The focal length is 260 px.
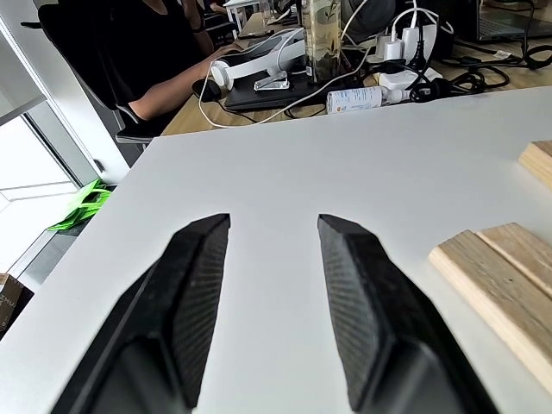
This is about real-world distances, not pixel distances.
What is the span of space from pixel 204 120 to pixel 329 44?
284 millimetres

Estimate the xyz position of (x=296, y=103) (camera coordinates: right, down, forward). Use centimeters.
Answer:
(4.3, -21.4, 50.5)

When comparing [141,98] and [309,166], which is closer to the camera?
[309,166]

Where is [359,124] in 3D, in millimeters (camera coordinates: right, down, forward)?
(137, -145, 423)

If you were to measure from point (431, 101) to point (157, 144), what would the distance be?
0.490 metres

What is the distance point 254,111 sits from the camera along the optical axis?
21.39 inches

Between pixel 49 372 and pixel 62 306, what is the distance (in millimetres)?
64

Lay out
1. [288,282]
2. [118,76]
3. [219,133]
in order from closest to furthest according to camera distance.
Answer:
1. [288,282]
2. [219,133]
3. [118,76]

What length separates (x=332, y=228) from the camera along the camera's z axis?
0.081 metres

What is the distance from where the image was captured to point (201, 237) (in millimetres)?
72

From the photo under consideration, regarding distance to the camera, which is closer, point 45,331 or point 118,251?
point 45,331

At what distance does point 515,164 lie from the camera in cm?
29.4

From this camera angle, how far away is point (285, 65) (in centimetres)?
57.3

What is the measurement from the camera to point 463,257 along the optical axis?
19.7cm

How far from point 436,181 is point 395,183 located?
0.141 ft

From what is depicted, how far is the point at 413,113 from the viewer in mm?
417

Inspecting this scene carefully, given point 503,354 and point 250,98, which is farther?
point 250,98

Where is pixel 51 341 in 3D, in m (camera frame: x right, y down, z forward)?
(-0.190, 0.110, 0.222)

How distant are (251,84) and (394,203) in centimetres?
46.1

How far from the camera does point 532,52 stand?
50.9 cm

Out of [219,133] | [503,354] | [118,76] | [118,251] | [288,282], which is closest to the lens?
[503,354]

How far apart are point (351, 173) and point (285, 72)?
1.155 ft

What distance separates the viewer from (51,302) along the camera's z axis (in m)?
0.255
